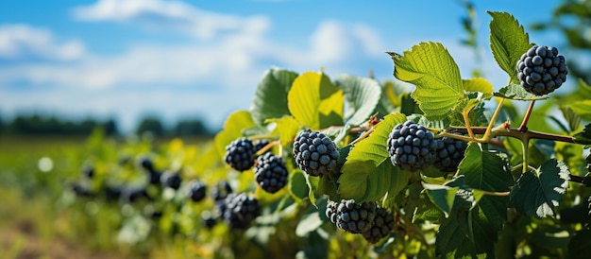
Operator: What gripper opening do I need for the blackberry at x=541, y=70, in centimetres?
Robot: 2.1 centimeters
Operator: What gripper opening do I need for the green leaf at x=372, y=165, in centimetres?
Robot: 2.9 centimeters
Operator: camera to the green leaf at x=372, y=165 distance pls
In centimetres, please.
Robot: 39.5 centimeters
